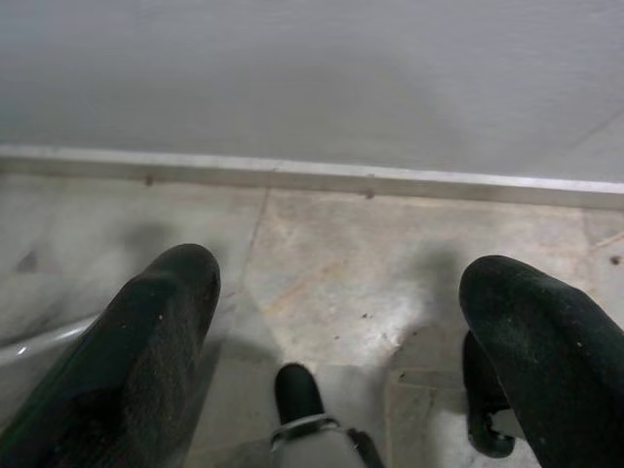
Which object has the greater depth, point (308, 34) or point (327, 281)?
(A) point (327, 281)
(B) point (308, 34)
A
dist point (545, 296) to point (327, 281)?
(A) 60 centimetres
(B) 31 centimetres
(C) 116 centimetres
(D) 16 centimetres
A
What is the distance between the camera and point (514, 138)?
(A) 32 centimetres
(B) 73 centimetres
(C) 49 centimetres
(D) 21 centimetres
C
I need to know which is nearer the camera, point (293, 392) or point (545, 296).
(A) point (293, 392)
(B) point (545, 296)
B
Please tell me the depth of point (290, 160) as seen from the camera.
(A) 269 centimetres
(B) 61 centimetres
(C) 128 centimetres
B
Find the depth of point (287, 188).
(A) 70 centimetres
(B) 33 centimetres
A
Please compute the straight-line distance between point (287, 188) and point (290, 160).
(A) 17 centimetres
(B) 10 centimetres
B
